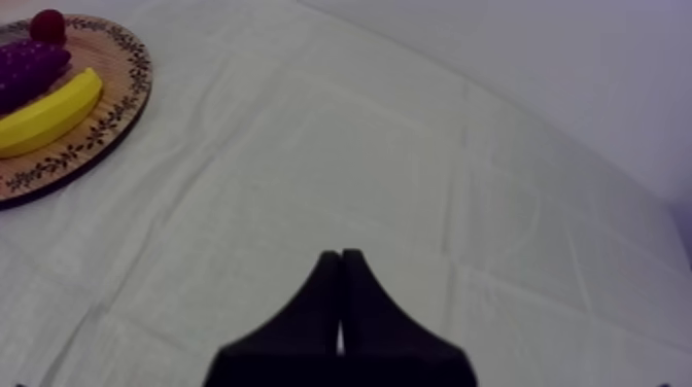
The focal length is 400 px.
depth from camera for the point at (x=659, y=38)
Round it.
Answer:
0.47 m.
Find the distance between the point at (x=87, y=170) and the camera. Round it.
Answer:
I'd say 0.31 m.
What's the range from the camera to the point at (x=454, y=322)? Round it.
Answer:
Maybe 0.30 m.
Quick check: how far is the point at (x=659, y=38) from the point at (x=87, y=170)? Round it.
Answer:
The distance is about 0.78 m.
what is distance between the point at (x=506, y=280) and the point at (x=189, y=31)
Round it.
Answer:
Looks like 0.50 m.
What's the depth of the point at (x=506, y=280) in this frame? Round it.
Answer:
I'd estimate 0.35 m.
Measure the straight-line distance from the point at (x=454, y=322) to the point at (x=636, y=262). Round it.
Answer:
Estimated: 0.33 m.
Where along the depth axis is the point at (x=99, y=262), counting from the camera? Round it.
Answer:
Its depth is about 0.26 m.
